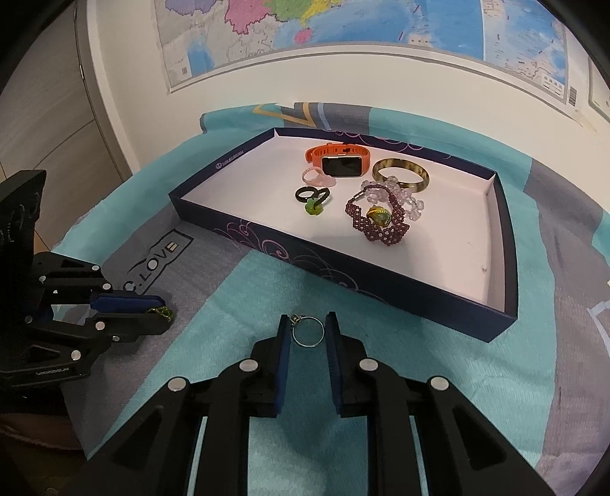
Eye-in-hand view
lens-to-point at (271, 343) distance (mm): 97
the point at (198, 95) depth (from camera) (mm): 453
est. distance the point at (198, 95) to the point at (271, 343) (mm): 657
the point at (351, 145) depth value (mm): 252
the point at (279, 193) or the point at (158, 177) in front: point at (279, 193)
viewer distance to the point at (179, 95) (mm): 480
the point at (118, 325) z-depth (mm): 112
